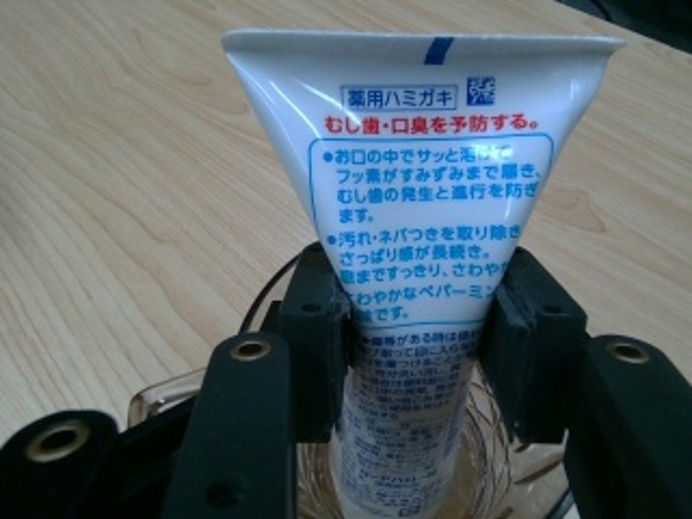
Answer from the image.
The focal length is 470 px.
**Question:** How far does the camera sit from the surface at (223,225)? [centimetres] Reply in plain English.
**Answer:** Looking through the camera, the surface at (223,225) is about 25.1cm away.

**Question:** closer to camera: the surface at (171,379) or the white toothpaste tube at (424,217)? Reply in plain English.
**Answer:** Looking at the surface at (171,379) and the white toothpaste tube at (424,217), the camera sits closer to the white toothpaste tube at (424,217).

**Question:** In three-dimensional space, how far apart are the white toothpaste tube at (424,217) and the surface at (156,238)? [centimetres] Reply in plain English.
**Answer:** Measured in 3D, the distance from the white toothpaste tube at (424,217) to the surface at (156,238) is 20.3cm.

